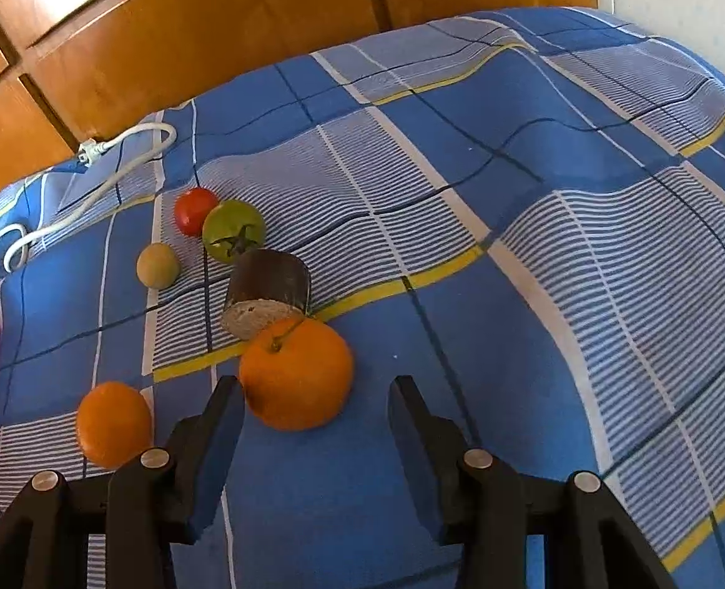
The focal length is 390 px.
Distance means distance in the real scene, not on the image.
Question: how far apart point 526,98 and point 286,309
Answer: About 19.4 centimeters

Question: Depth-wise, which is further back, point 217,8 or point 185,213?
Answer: Point 217,8

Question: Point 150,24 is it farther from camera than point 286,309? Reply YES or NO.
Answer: YES

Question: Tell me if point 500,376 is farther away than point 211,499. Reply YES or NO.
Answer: YES

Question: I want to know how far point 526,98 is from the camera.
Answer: About 20.2 centimeters

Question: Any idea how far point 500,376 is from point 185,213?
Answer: About 18.6 centimeters

